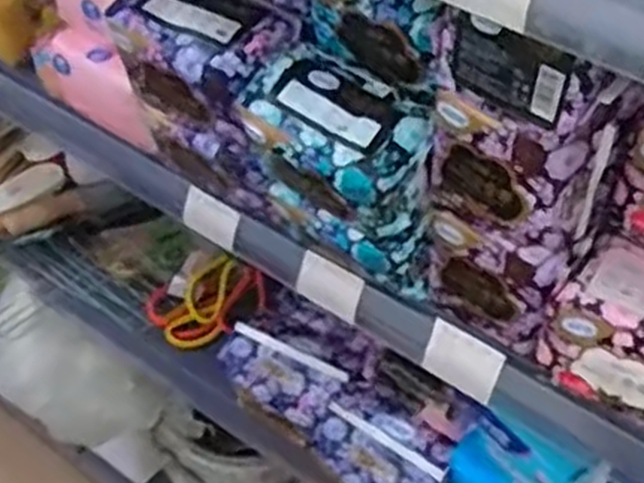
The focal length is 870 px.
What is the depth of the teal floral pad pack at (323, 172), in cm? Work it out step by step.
Edges: (278, 55), (424, 300)
Actual span: about 22.9 cm
Span in the image = sqrt((424 - 278)^2 + (300 - 55)^2) = 285 px
Depth = focal length * actual span / span in the image = 870 * 22.9 / 285 = 69.9 cm
